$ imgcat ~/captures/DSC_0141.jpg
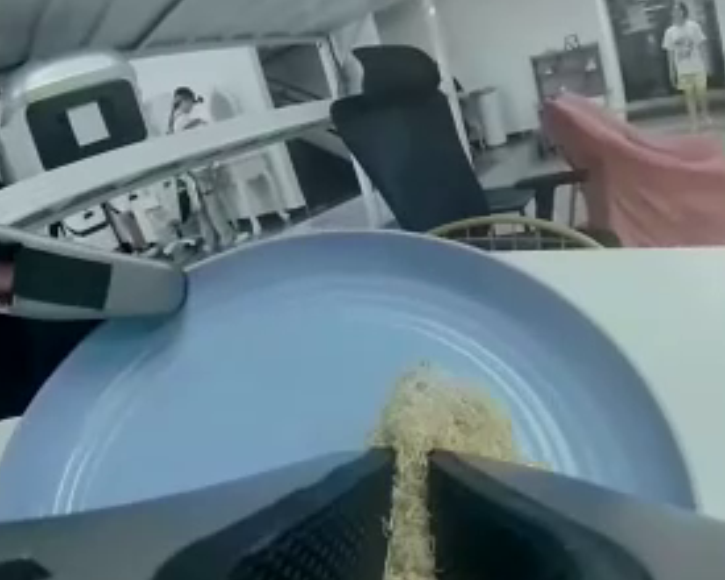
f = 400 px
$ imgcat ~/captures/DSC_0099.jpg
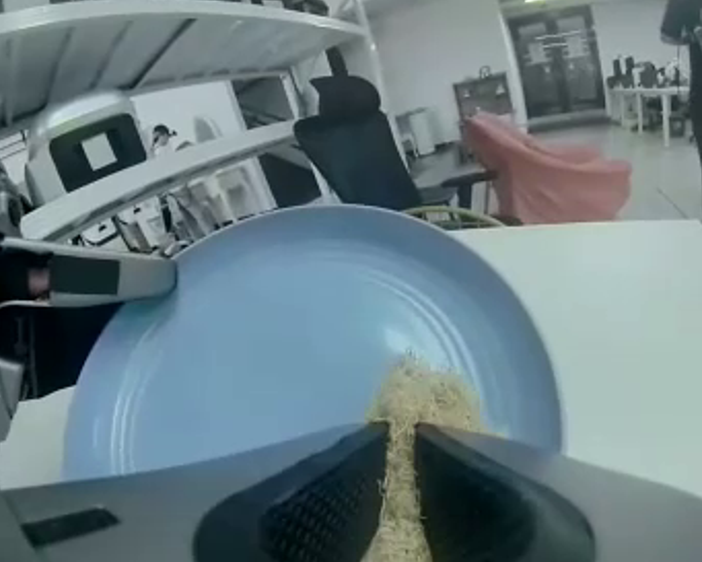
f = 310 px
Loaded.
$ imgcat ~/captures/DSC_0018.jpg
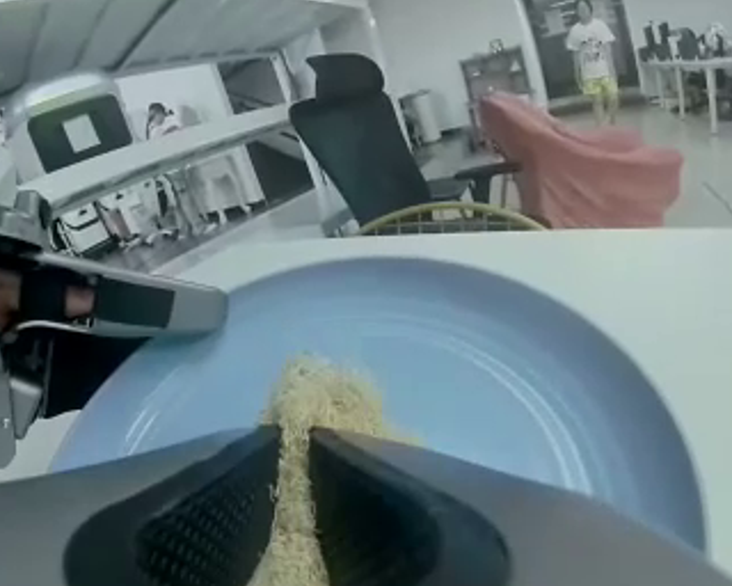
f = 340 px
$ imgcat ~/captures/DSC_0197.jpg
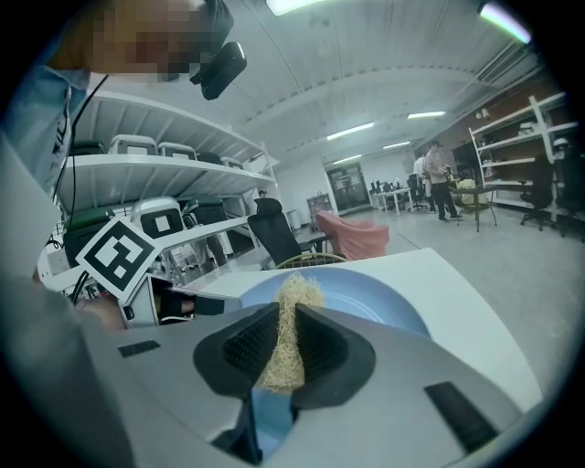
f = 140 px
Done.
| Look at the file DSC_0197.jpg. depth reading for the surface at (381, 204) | 470.4 cm |
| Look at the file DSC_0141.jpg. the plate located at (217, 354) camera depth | 20.4 cm |
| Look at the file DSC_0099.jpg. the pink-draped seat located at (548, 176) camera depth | 104.8 cm |
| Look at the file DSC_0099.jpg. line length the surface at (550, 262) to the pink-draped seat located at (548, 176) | 106.3 cm |
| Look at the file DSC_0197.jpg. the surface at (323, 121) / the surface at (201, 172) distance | 331.5 cm |
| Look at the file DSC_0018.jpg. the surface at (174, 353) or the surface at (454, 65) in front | the surface at (174, 353) |
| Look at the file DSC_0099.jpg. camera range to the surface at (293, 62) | 162.1 cm |
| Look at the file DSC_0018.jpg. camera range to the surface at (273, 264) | 50.9 cm |
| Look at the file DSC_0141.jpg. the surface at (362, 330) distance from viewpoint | 19.7 cm |
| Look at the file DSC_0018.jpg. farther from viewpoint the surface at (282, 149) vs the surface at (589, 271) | the surface at (282, 149) |
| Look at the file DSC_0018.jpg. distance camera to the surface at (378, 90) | 109.6 cm |
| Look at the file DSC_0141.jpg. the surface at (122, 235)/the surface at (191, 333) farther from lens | the surface at (122, 235) |
